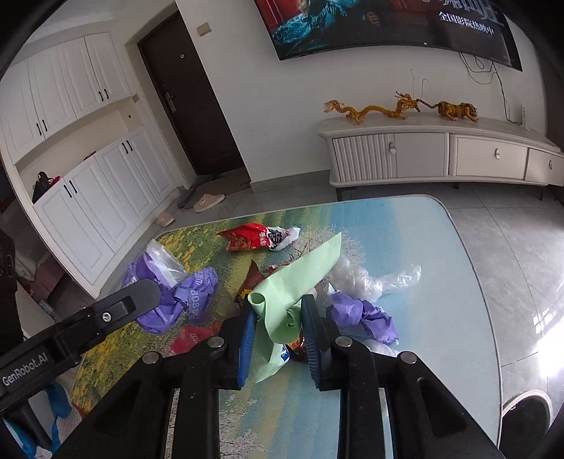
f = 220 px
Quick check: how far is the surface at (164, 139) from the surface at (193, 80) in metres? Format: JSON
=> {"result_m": 0.7}
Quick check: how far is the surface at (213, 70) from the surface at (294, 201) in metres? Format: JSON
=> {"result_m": 1.0}
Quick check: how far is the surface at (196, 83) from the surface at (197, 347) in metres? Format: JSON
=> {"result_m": 2.3}
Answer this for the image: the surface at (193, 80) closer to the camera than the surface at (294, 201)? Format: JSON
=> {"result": false}
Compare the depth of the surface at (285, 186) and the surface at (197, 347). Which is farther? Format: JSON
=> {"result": "surface at (285, 186)"}
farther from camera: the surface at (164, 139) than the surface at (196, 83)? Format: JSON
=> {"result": true}
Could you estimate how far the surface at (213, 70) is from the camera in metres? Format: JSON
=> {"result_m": 1.0}
